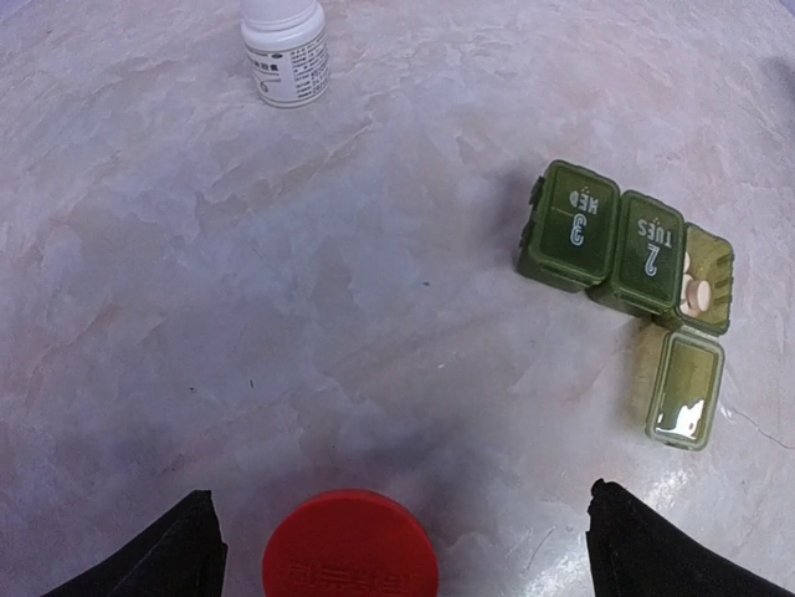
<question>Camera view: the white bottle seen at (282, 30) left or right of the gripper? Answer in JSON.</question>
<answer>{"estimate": "left"}</answer>
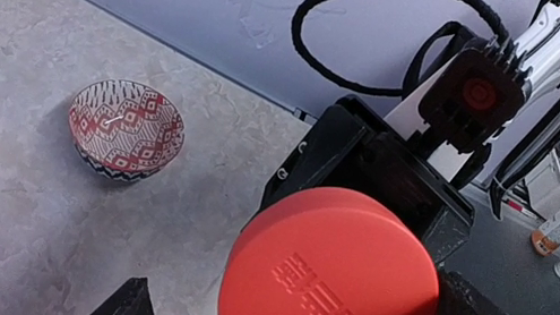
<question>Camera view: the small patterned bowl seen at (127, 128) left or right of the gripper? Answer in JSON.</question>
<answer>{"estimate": "left"}</answer>
